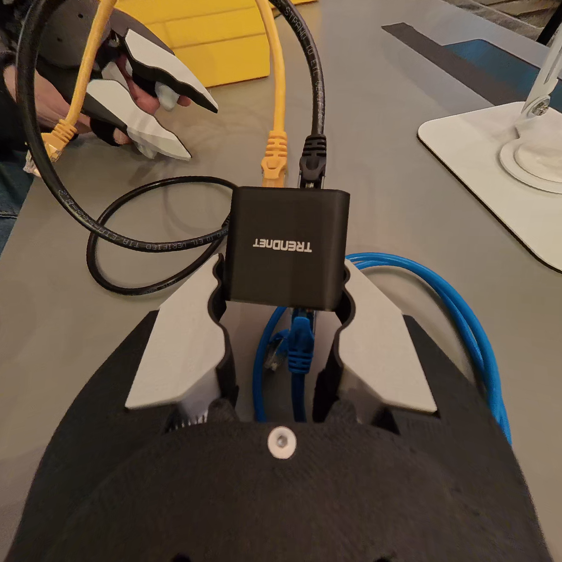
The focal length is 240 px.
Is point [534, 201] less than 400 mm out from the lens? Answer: Yep.
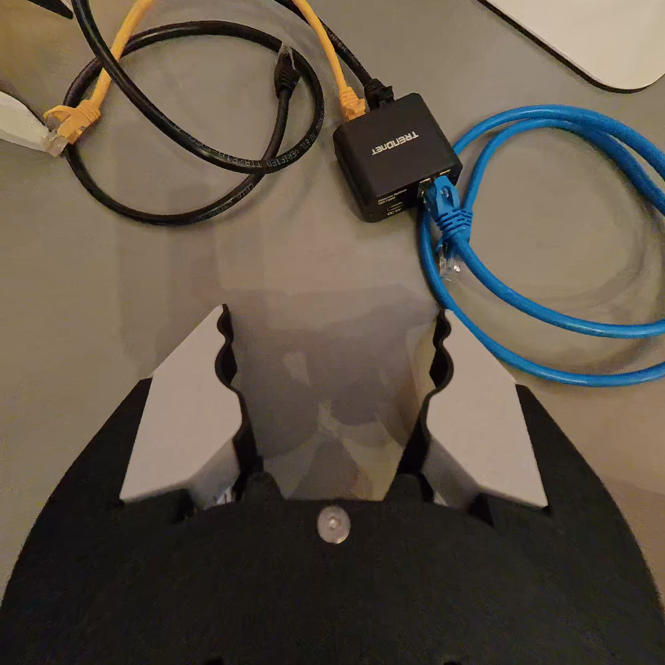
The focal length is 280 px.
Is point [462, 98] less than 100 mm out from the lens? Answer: Nope.
